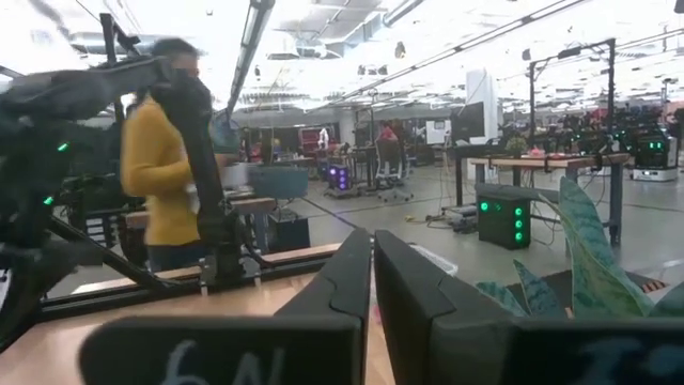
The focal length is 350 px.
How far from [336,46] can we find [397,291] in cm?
542.8

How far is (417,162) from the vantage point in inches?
201.24

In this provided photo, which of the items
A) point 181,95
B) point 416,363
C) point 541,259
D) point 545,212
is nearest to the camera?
point 416,363

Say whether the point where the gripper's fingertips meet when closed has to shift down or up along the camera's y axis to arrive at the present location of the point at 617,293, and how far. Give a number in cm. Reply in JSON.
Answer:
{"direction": "down", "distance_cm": 3.7}

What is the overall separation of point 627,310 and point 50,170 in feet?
1.68

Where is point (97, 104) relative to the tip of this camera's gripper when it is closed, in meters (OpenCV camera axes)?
(-0.305, -0.122, 0.308)

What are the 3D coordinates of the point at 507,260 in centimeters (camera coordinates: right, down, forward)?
(126.7, 53.8, 263.3)

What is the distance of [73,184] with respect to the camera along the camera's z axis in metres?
2.12

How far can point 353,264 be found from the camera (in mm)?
77

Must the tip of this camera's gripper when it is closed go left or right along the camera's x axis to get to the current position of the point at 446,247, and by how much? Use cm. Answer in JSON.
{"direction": "right", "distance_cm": 91.9}

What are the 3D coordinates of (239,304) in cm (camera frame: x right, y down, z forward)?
(-19.6, 22.2, 67.3)

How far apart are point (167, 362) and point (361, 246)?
0.193 feet

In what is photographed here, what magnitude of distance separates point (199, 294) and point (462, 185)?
3475 millimetres

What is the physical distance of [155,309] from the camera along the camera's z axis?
679mm

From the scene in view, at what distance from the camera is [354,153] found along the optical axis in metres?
5.22

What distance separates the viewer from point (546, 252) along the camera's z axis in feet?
8.89

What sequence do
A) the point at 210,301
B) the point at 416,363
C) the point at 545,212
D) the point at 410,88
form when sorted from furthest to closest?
the point at 410,88 → the point at 545,212 → the point at 210,301 → the point at 416,363

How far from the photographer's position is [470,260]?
270.2 cm

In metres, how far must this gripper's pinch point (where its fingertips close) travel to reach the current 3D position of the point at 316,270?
0.72

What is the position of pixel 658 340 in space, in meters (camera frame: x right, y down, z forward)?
(0.032, 0.015, 0.034)

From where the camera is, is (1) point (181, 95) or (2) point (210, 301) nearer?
(1) point (181, 95)

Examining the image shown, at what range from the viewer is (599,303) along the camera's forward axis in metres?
0.21

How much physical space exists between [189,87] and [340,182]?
15.207ft

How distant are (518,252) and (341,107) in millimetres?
3280

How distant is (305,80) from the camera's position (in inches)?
200.35

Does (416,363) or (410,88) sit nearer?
(416,363)
